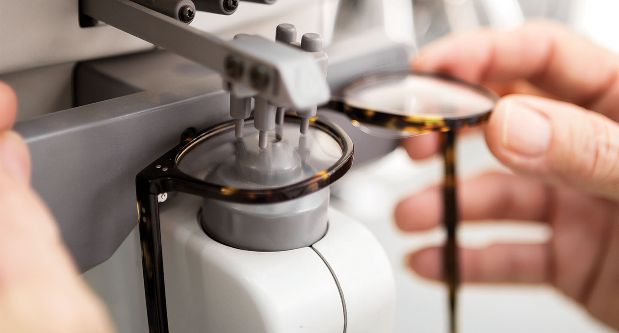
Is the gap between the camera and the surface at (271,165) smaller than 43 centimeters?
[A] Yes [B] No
A

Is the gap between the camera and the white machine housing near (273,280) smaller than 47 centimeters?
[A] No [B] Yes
B

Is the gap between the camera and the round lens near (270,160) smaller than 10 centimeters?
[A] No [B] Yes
A

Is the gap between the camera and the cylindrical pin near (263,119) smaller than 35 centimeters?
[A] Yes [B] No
A

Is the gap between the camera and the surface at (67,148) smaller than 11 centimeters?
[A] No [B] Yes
A

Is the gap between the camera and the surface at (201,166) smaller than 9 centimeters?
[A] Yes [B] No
B

